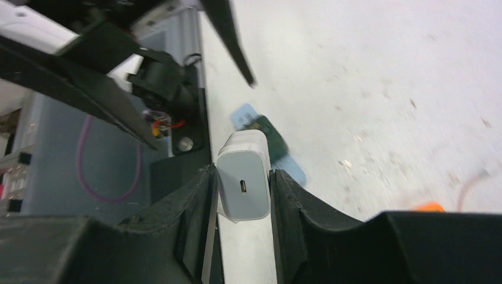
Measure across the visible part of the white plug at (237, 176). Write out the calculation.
True size ≈ 2.7 cm
Edge pixels: (219, 179), (268, 172)
Size in the image = √((268 - 219)² + (179 - 172)²) = 49 px
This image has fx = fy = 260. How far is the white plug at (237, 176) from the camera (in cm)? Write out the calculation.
Depth = focal length × true size / size in the image = 260 × 2.7 / 49 = 14.3 cm
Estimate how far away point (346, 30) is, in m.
0.479
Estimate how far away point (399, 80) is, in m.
0.415
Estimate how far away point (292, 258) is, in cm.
7.4
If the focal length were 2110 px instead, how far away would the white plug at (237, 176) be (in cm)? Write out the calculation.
Depth = focal length × true size / size in the image = 2110 × 2.7 / 49 = 116.3 cm
